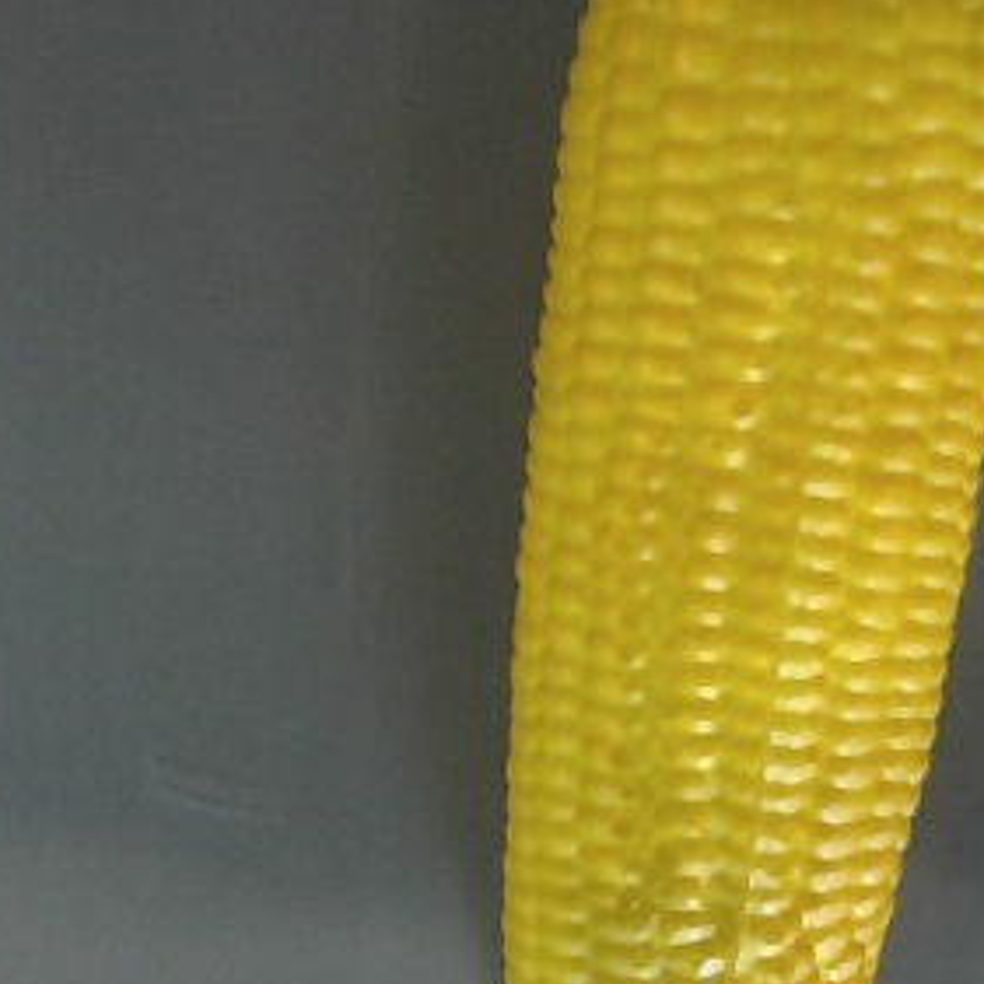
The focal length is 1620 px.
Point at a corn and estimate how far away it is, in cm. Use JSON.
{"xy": [800, 120], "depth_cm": 15.8}
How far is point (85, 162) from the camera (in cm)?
20.6
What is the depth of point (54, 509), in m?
0.211
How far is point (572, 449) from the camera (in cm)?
17.2
